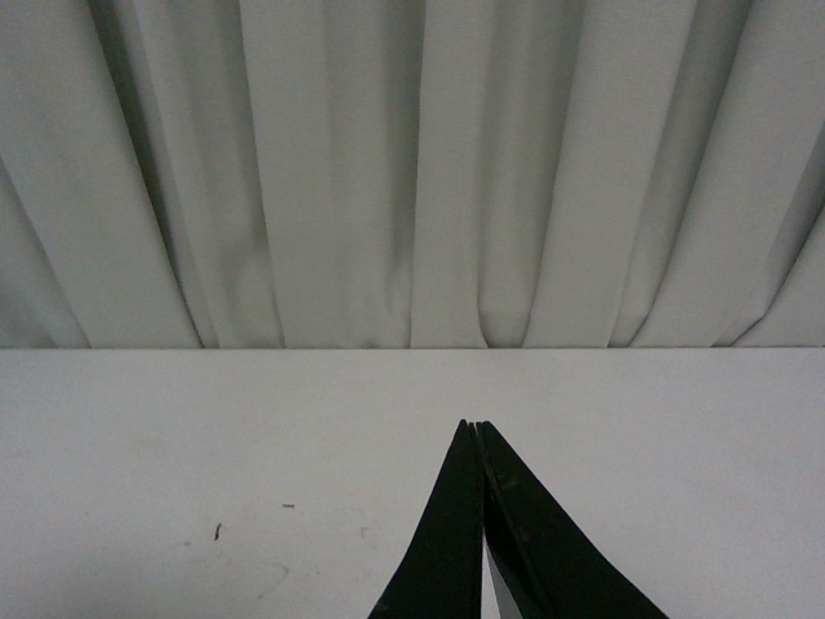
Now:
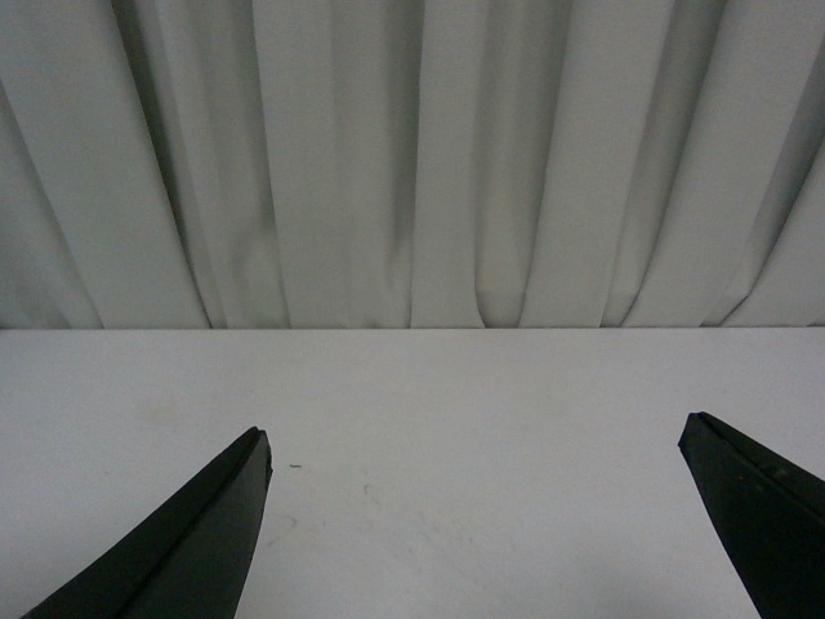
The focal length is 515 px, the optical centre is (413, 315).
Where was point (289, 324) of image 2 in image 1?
[283, 344]
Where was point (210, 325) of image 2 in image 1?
[202, 345]
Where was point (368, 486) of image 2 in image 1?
[365, 529]
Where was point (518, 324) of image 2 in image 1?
[523, 344]
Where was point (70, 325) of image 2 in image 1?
[54, 344]
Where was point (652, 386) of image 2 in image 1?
[664, 413]
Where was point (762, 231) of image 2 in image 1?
[781, 250]
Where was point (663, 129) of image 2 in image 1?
[678, 144]
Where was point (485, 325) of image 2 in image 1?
[488, 346]
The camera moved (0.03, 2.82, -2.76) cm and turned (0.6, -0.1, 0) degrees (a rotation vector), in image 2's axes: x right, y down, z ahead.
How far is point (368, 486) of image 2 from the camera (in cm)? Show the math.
In image 1: (365, 529)
Lens distortion: small
With the camera's turn undone = (365, 529) rotated by (-0.6, 0.1, 0) degrees = (366, 535)
Parallax in y = 535 - 486 = 49 px
Pixels from centre = 535 - 315 = 220 px
Depth = (focal length * move down - pixels from centre * move ahead) / parallax = (515 * 2.82 - 220 * (-2.76)) / 49 = (1452.3 - (-607.2)) / 49 = 2059.5 / 49 = 42.0 cm
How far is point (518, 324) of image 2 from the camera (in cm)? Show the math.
In image 1: (523, 344)
Lens distortion: small
With the camera's turn undone = (523, 344) rotated by (-0.6, 0.1, 0) degrees = (524, 349)
Parallax in y = 349 - 324 = 25 px
Pixels from centre = 349 - 315 = 34 px
Depth = (focal length * move down - pixels from centre * move ahead) / parallax = (515 * 2.82 - 34 * (-2.76)) / 25 = (1452.3 - (-93.84)) / 25 = 1546.14 / 25 = 61.8 cm
